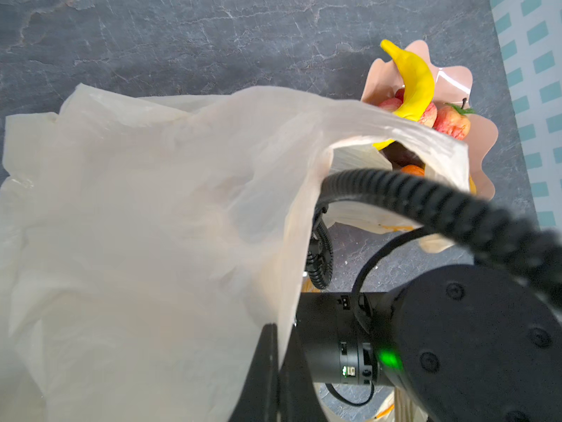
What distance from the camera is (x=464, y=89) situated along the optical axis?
37.9cm

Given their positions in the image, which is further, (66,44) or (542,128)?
(542,128)

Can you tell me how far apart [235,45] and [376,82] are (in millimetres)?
201

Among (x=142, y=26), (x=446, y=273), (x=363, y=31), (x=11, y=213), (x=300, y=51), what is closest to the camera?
(x=446, y=273)

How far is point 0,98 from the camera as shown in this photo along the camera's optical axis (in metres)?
0.229

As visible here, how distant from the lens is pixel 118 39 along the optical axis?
0.270 m

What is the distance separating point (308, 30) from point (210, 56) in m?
0.163

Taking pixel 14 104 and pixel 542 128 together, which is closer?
pixel 14 104

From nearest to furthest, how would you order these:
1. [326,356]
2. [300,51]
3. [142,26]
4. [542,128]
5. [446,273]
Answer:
[446,273], [326,356], [142,26], [300,51], [542,128]

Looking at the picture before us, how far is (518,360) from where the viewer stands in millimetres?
80

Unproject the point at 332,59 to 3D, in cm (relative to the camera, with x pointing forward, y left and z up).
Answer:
(37.0, -8.1, 22.5)

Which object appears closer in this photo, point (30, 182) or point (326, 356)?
point (326, 356)

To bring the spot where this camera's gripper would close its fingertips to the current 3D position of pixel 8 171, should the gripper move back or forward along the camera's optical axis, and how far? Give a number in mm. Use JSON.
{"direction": "forward", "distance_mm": 130}

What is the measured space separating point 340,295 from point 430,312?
0.258 ft

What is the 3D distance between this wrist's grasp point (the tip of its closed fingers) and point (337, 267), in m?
0.261

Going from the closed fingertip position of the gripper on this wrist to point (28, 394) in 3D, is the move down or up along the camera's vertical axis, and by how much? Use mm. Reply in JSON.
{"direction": "down", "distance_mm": 107}

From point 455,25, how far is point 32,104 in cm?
70.8

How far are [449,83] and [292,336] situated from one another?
0.457 m

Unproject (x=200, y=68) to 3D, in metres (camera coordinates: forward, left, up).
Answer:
(0.299, 0.105, 0.173)

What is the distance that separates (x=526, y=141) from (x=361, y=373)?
0.683 m

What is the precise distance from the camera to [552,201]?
514mm

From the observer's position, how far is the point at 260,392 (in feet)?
0.209

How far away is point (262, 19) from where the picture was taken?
13.17 inches

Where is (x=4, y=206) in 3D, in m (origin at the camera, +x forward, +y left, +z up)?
(0.233, 0.284, 0.005)

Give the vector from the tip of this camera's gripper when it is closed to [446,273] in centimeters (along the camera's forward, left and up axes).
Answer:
(0.1, -6.9, 2.5)

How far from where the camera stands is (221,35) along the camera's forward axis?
0.313 m

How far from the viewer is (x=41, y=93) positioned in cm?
24.1
